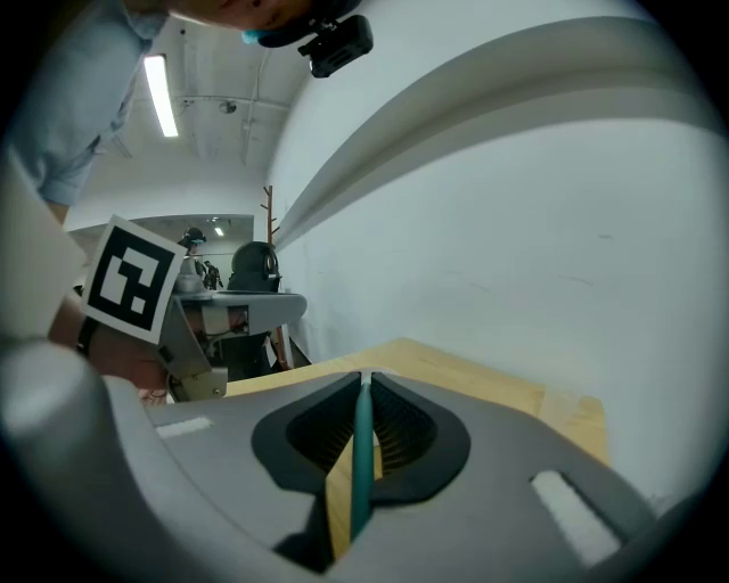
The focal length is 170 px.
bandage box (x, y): bandage box not visible
pale wall in view: yes
distance from camera to point column 226, row 236: 521.3 cm
